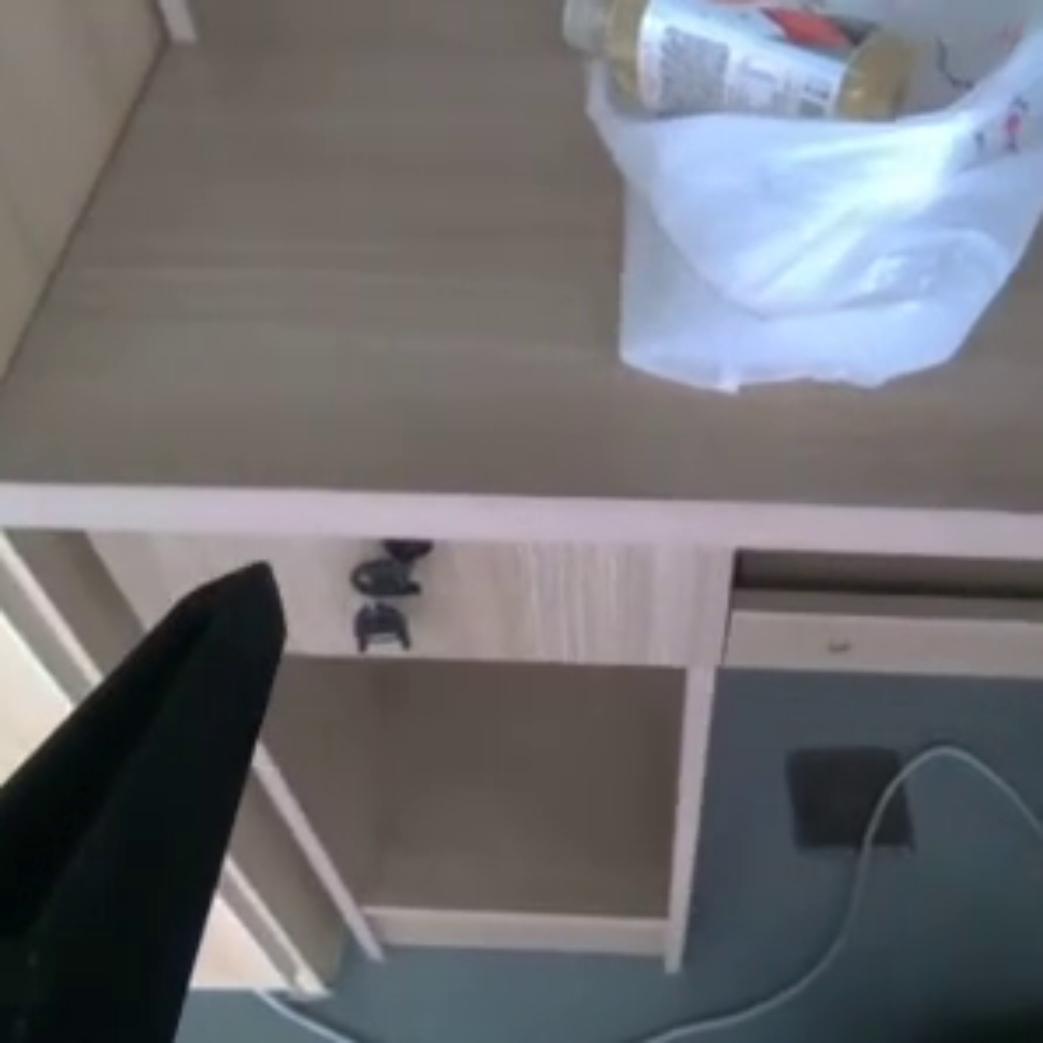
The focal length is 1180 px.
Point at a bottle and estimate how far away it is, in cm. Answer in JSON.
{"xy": [712, 50], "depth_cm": 53.7}
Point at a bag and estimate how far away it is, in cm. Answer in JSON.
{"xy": [831, 236], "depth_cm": 40.1}
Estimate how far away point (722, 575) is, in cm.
51.1
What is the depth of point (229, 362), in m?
0.493
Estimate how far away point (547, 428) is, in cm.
47.0
